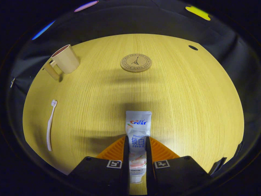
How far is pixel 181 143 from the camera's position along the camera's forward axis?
0.135 m

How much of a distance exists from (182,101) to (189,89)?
4.9 centimetres

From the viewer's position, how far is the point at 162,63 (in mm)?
239

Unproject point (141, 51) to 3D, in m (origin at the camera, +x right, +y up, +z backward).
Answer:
(0.036, 0.197, -0.278)

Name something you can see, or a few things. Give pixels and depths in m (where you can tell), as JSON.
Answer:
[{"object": "toothpaste", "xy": [138, 122], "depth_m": 0.134}, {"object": "coaster", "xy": [135, 63], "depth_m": 0.245}, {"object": "cup", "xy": [66, 59]}]

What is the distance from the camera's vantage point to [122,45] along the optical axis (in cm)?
30.6

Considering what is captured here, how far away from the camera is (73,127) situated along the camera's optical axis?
167mm

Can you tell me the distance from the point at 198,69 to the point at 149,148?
311 mm

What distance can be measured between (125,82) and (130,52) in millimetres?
154

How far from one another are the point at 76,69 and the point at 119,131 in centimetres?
27.8

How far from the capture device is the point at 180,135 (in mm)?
143

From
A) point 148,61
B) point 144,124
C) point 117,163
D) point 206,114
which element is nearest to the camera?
point 117,163

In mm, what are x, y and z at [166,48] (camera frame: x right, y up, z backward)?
(143, 230, -281)

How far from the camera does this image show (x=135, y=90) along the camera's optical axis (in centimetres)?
20.1

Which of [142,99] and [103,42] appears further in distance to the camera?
[103,42]

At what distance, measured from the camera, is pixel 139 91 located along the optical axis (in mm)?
199

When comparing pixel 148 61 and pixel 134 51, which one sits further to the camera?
pixel 134 51

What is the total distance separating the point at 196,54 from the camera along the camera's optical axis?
264mm
